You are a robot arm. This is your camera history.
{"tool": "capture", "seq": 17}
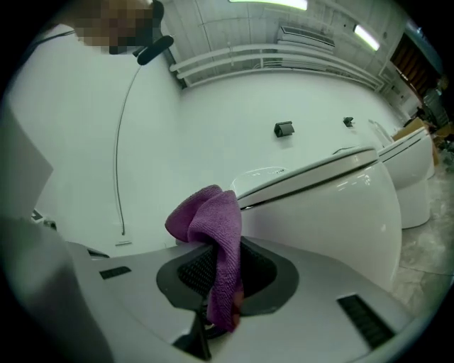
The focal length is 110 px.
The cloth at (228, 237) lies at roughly 8.6cm from the camera.
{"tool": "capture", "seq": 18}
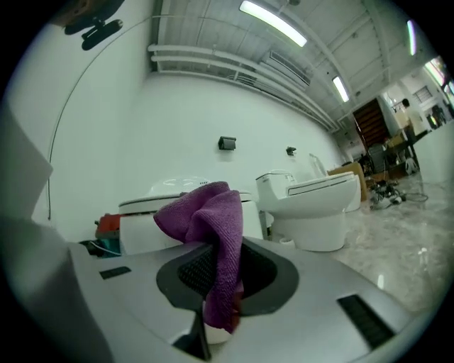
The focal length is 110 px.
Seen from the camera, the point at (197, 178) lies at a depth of 66.5cm.
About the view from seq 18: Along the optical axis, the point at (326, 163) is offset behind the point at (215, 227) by 212.7cm.
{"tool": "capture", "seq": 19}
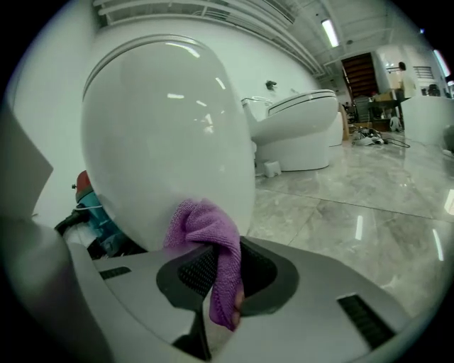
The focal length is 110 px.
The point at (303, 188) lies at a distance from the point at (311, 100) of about 46.0cm.
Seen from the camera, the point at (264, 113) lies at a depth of 77.2cm.
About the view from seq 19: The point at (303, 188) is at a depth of 41.5cm.
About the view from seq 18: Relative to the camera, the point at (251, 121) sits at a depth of 145.5cm.
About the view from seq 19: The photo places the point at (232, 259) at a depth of 8.1cm.
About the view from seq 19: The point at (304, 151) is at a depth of 58.2cm.
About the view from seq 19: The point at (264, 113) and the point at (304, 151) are 46.4cm apart.
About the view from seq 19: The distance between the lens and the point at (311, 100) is 38.6cm.
